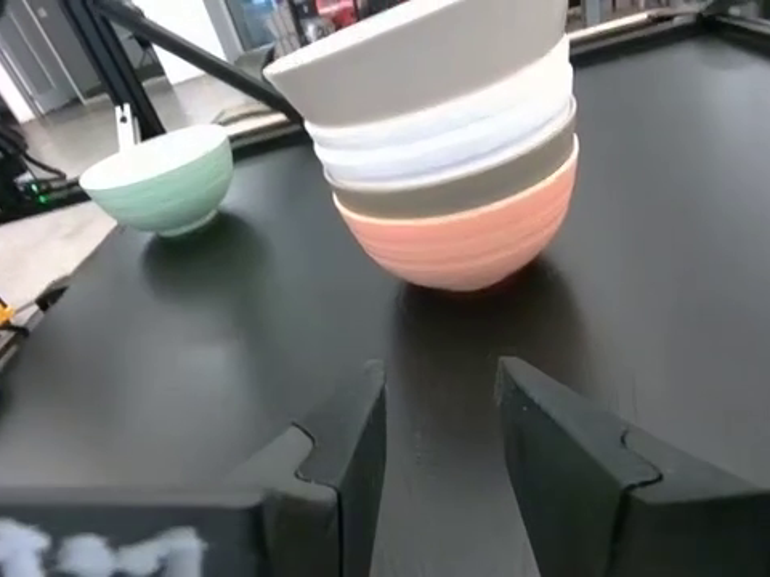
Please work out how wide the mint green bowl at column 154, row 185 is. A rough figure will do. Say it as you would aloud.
Thirteen centimetres.
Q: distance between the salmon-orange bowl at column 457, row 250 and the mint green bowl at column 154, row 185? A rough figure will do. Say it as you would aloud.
Thirty-two centimetres.
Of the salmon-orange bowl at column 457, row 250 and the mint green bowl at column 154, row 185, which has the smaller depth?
The salmon-orange bowl.
